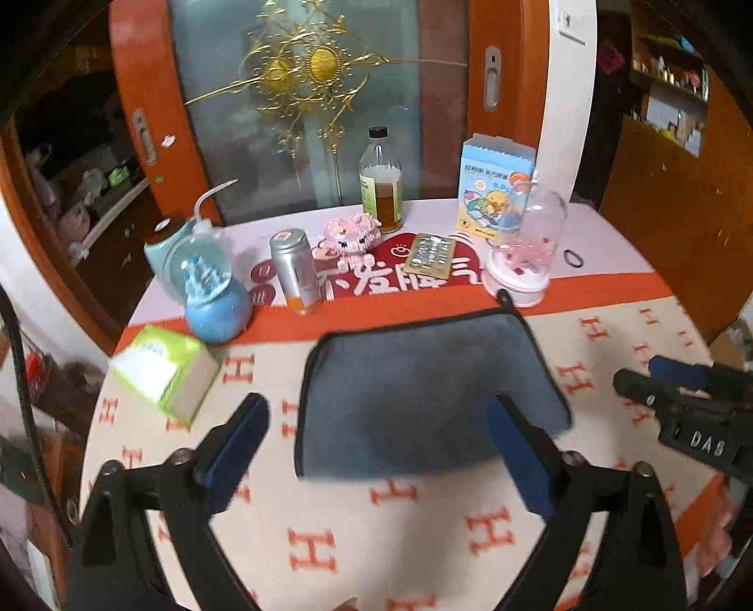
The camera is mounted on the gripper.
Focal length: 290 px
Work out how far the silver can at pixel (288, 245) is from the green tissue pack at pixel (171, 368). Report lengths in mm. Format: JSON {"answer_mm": 210}
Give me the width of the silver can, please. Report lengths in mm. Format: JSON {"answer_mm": 50}
